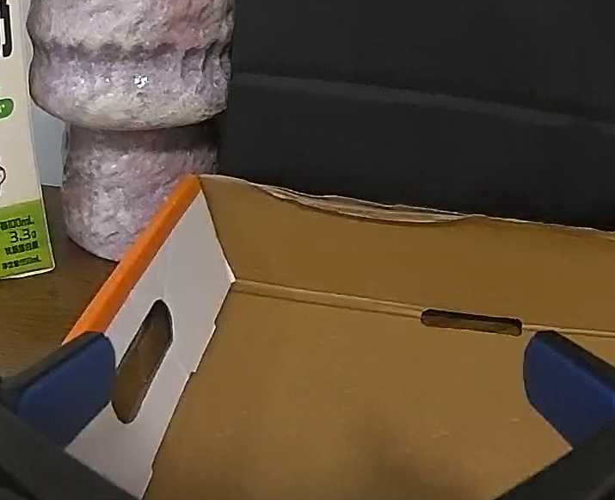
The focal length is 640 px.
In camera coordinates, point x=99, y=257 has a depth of 38.8 cm.
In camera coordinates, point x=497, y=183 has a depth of 32.9 cm.
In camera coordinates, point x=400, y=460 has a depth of 27.4 cm.
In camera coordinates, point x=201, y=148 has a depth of 36.0 cm.
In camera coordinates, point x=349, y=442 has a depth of 28.2 cm.
